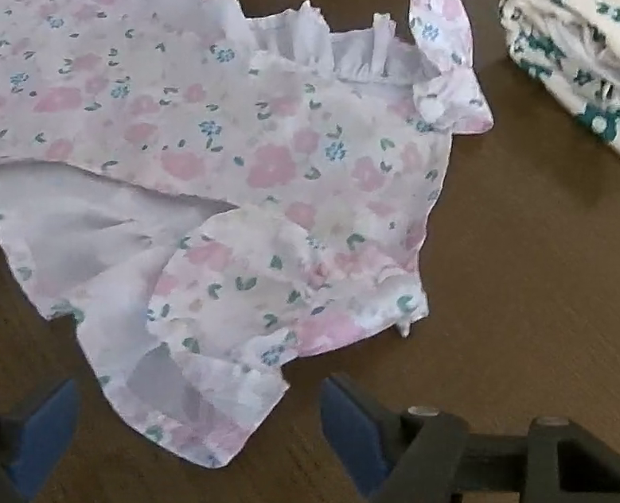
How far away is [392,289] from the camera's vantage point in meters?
0.202

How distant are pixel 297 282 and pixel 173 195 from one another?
7.3 cm

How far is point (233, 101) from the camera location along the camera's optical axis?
287 mm

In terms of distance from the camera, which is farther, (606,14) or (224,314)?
(606,14)

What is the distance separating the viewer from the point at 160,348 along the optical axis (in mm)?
178

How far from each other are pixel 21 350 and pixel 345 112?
0.187 metres

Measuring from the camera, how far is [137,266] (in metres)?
0.205

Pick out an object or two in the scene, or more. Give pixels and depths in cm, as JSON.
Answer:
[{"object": "ruffled sleeve", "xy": [202, 402], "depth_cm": 15.8}, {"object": "folded green-patterned cloth", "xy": [599, 62], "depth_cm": 35.1}]

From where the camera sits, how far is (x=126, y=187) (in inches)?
9.59

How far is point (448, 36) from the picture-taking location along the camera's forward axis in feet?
1.030

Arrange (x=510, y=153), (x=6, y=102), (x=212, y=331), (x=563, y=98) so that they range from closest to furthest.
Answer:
(x=212, y=331), (x=6, y=102), (x=510, y=153), (x=563, y=98)

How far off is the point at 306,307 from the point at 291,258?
33 millimetres

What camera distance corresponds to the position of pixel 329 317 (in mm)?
185

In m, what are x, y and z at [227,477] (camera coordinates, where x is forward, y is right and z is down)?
(0.181, -0.025, 0.073)

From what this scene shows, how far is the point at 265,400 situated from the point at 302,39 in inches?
9.04

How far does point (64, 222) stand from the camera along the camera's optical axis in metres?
0.224

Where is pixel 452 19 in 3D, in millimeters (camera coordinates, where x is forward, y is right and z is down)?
(318, 86, -131)

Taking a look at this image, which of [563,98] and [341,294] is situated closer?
[341,294]
